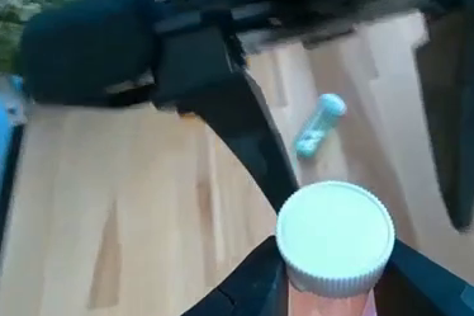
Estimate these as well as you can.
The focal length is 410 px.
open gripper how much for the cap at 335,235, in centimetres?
2.4 centimetres.
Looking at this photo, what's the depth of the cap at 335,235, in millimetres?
84 millimetres.
